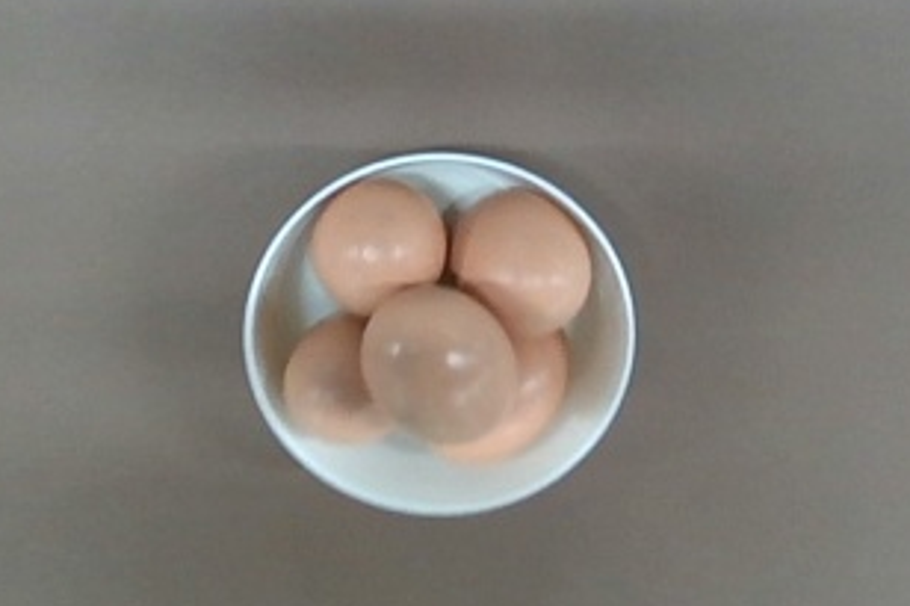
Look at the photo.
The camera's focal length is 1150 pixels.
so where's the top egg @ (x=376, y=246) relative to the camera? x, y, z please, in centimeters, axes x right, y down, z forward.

-1.8, -0.1, 33.8

